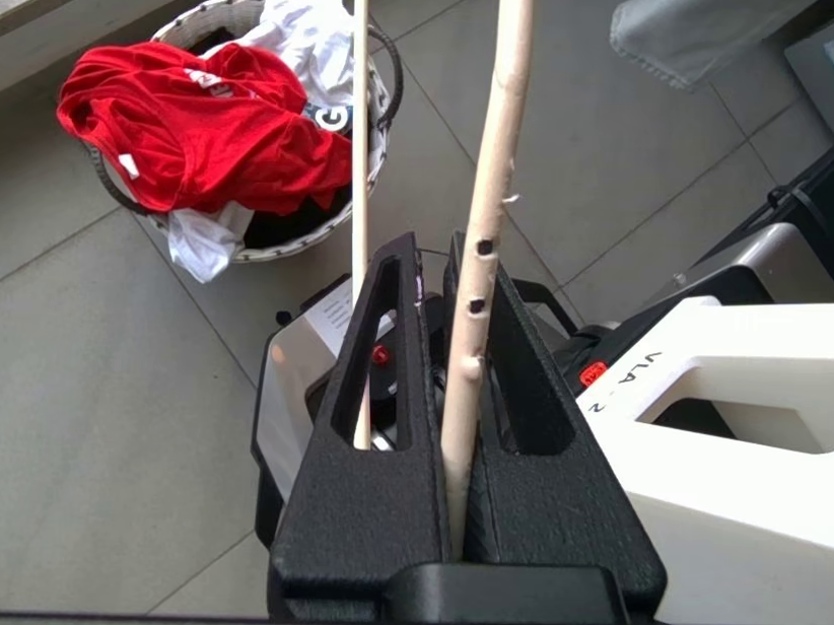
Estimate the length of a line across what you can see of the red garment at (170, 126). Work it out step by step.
Real span ≈ 31.9 cm
Edges: (62, 125), (319, 129)
Span in the image = √((319 - 62)² + (129 - 125)²) = 257 px
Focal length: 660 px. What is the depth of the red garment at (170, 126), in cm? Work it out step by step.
Distance from the camera = focal length × real span / span in the image = 660 × 31.9 / 257 = 81.9 cm
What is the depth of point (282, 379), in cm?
95.1
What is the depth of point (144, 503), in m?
1.134
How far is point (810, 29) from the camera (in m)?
1.572
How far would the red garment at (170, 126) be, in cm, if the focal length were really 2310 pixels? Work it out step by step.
Distance from the camera = focal length × real span / span in the image = 2310 × 31.9 / 257 = 286.7 cm
